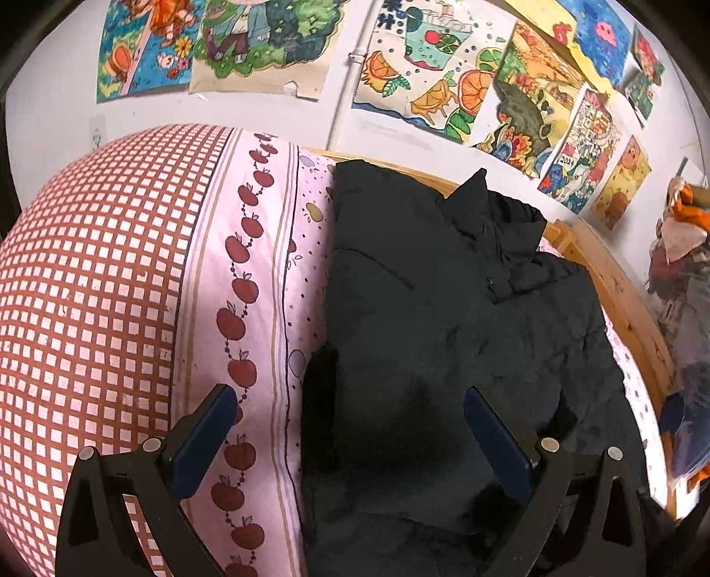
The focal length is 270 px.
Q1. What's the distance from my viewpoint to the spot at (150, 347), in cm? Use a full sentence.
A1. Seen from the camera, the spot at (150, 347) lies at a depth of 11.1cm.

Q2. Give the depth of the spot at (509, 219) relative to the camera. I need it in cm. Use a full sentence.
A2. The distance from the camera to the spot at (509, 219) is 39.5cm.

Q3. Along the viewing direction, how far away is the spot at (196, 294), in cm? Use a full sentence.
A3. The spot at (196, 294) lies at roughly 13.7cm from the camera.

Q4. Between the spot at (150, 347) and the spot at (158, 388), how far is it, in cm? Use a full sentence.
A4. Between the spot at (158, 388) and the spot at (150, 347), the distance is 2.1cm.

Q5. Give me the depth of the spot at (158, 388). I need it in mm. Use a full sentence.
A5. Looking through the camera, the spot at (158, 388) is about 108mm away.

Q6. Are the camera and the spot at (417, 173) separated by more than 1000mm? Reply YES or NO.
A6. NO

